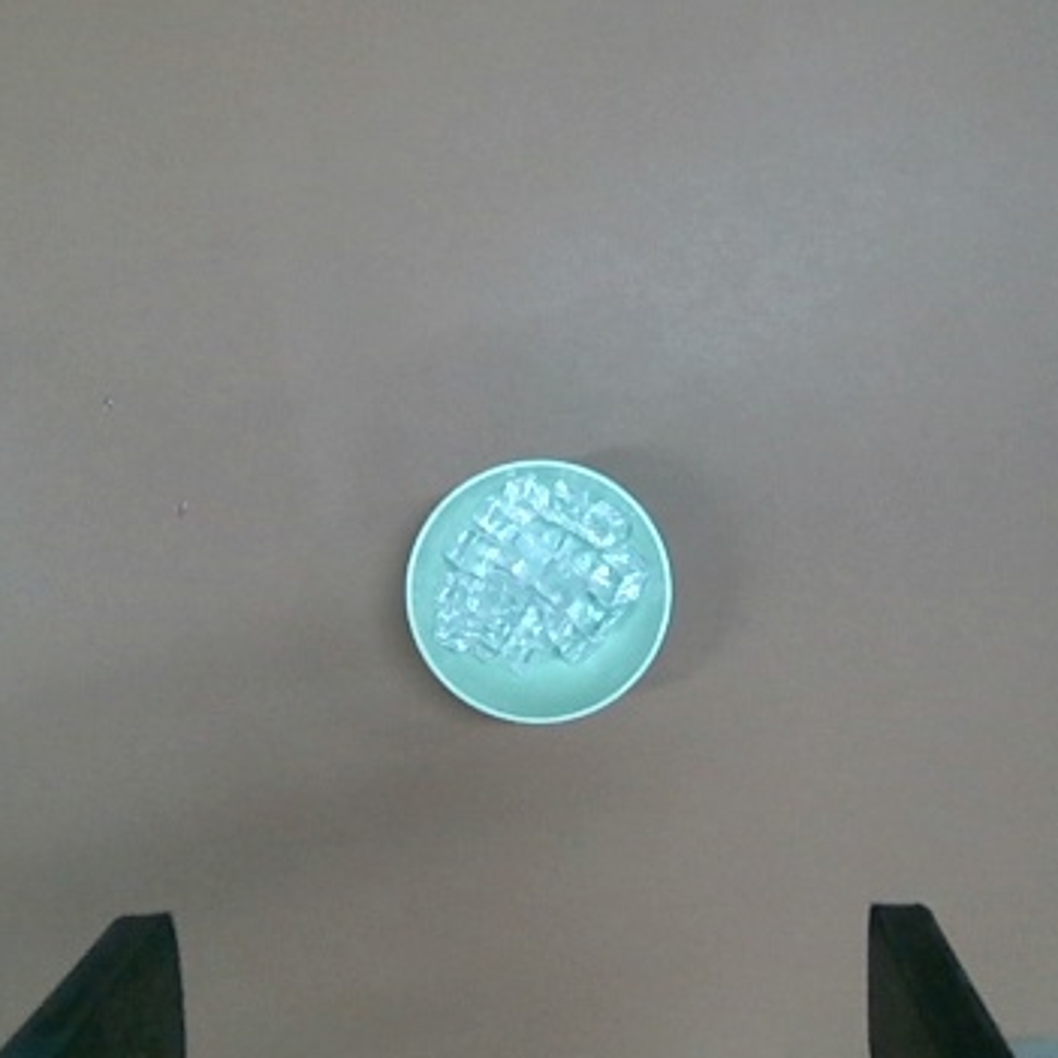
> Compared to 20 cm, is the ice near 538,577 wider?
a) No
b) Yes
a) No
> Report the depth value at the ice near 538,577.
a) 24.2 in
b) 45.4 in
a) 24.2 in
